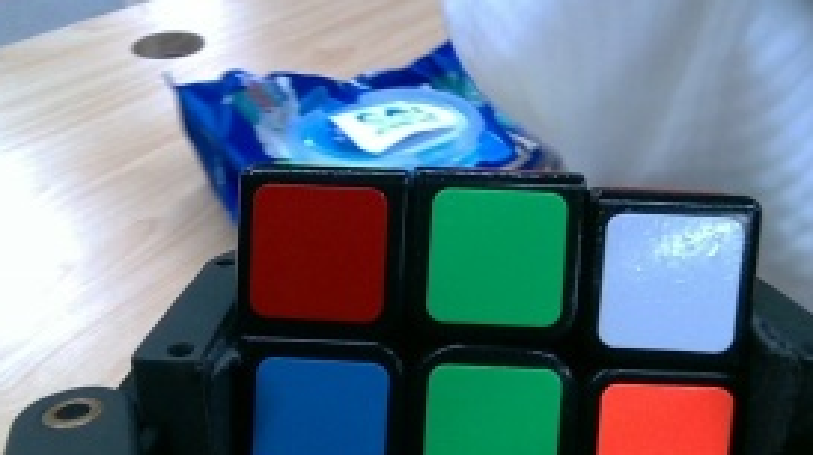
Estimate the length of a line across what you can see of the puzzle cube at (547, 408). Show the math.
Actual size: about 6.0 cm
Opposite edges: (240, 399), (737, 414)
Apparent size = sqrt((737 - 240)^2 + (414 - 399)^2) = 497 px
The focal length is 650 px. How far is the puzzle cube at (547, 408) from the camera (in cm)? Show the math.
Distance = focal length * actual size / apparent size = 650 * 6.0 / 497 = 7.8 cm
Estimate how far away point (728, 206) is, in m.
0.07
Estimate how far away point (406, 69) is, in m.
0.38
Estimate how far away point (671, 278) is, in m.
0.08
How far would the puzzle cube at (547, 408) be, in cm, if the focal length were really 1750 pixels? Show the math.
Distance = focal length * actual size / apparent size = 1750 * 6.0 / 497 = 21.1 cm
